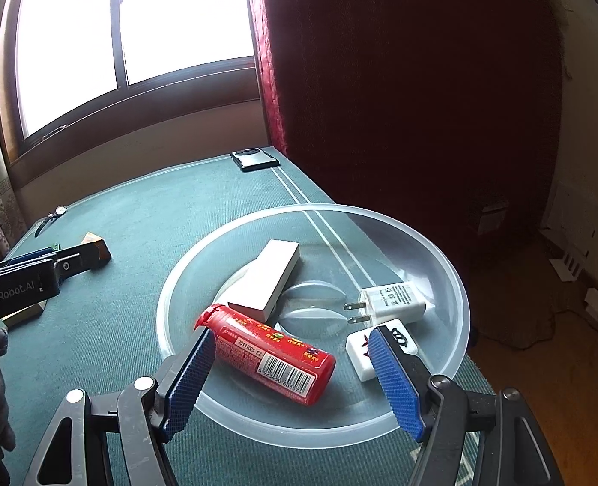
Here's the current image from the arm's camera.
Q1. From the camera, how far is the surface at (485, 270)? (in cm)
A1. 110.2 centimetres

Q2. Please tell me the depth of the surface at (417, 453) as seen from the camera. (in cm)
A2. 10.4 centimetres

Q3. Which of the surface at (293, 290) or the surface at (348, 182) is the shorter distance from the camera?
A3. the surface at (293, 290)

